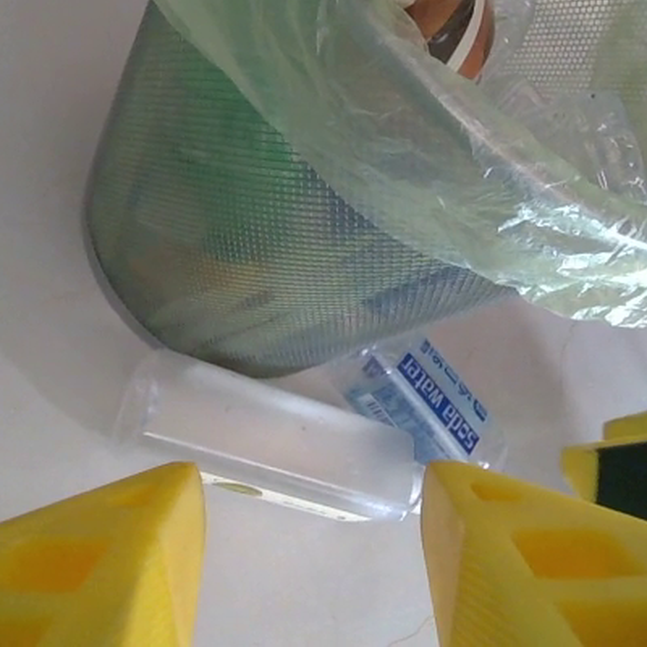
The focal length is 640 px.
If the robot's leftward approach in the camera view was meant to end in line with the liner located at (560, 227), which error did it make, overshot or stopped short? Overshot
If I tell someone standing where the camera is to look left of the long bottle located at (269, 429) to find the liner located at (560, 227), is that correct advice? No
If a loop walks image rows from top to bottom, which of the long bottle located at (269, 429) or the liner located at (560, 227) does it hit last? The long bottle
If you ran a tape measure from the lens to each object, which of the long bottle located at (269, 429) or the liner located at (560, 227) would give the larger reading? The long bottle
Making a collage where they overlap and the real depth order is kept, which of the liner located at (560, 227) or the long bottle located at (269, 429) goes behind? The long bottle
